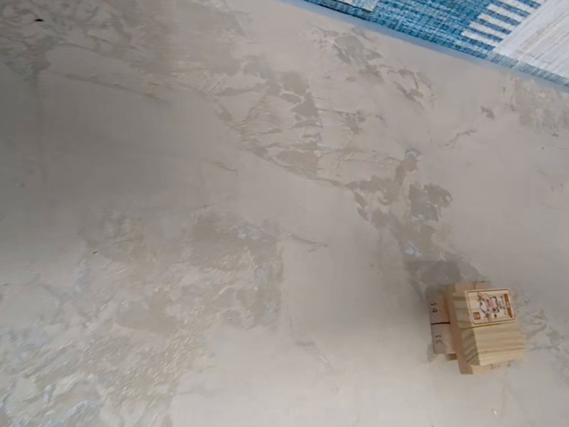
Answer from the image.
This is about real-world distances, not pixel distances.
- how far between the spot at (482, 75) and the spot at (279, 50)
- 298 mm
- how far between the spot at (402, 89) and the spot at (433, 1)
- 121 mm
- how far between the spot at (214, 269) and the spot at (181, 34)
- 193 mm
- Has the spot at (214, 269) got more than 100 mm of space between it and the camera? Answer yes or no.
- Yes
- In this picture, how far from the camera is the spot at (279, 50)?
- 379 mm
